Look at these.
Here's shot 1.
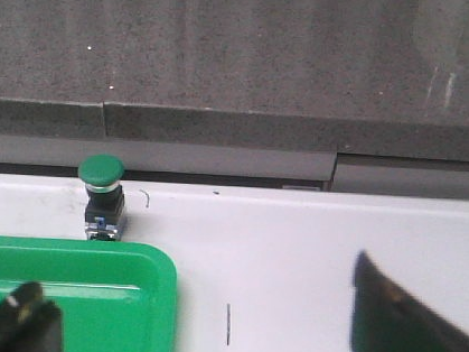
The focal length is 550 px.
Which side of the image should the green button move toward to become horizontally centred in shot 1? right
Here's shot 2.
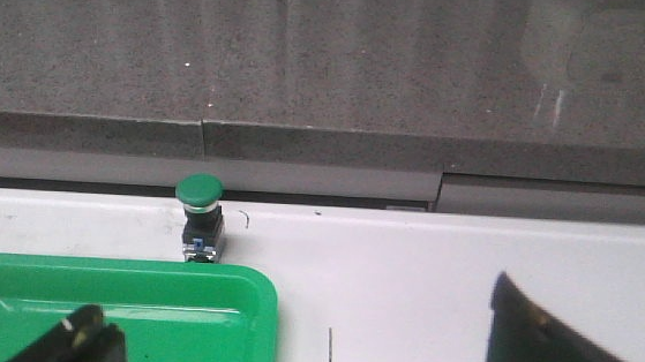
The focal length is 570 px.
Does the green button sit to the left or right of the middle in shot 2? left
